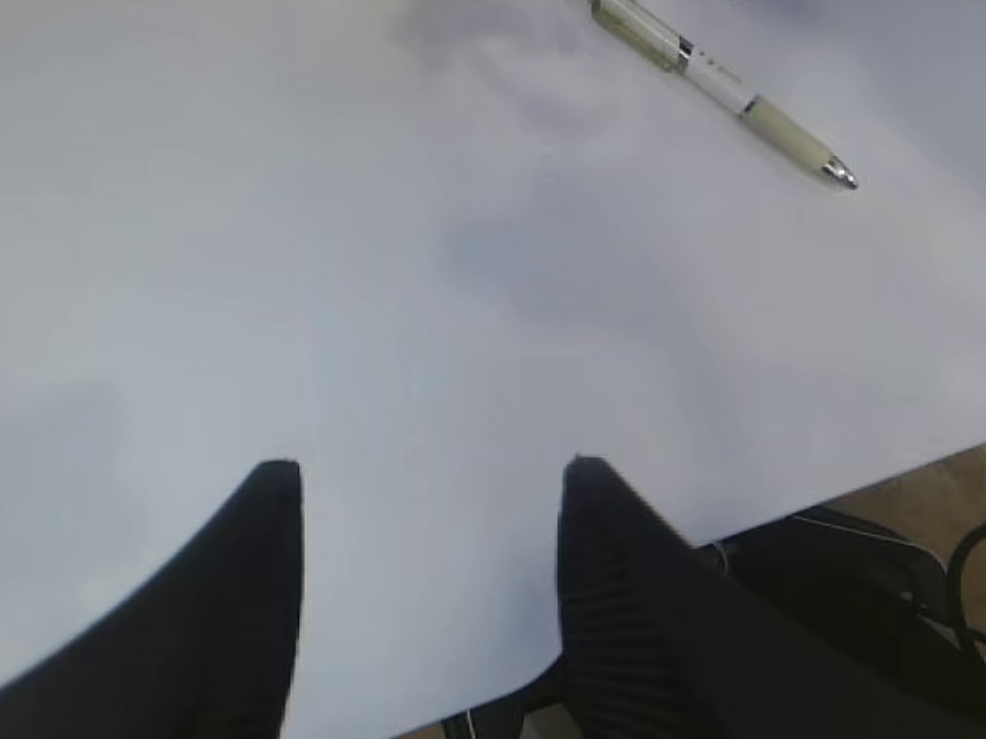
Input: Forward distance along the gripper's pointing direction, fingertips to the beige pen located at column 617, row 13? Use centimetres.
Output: That'd be 29.0 centimetres.
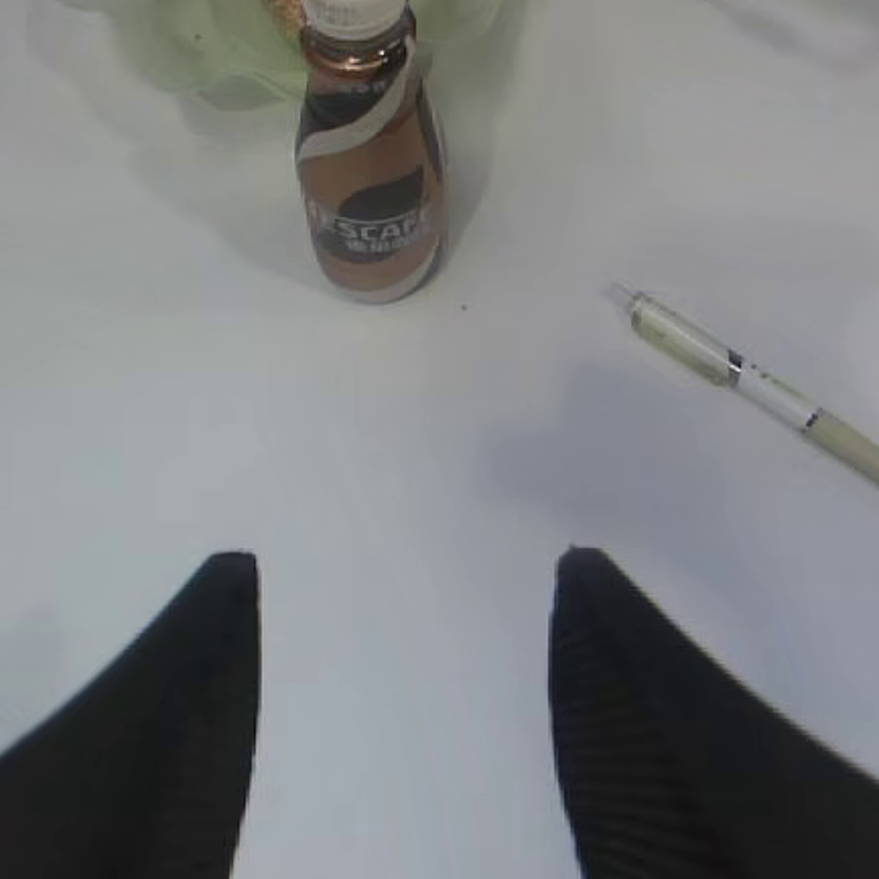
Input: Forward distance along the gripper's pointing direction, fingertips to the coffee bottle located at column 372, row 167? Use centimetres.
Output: That'd be 24.4 centimetres.
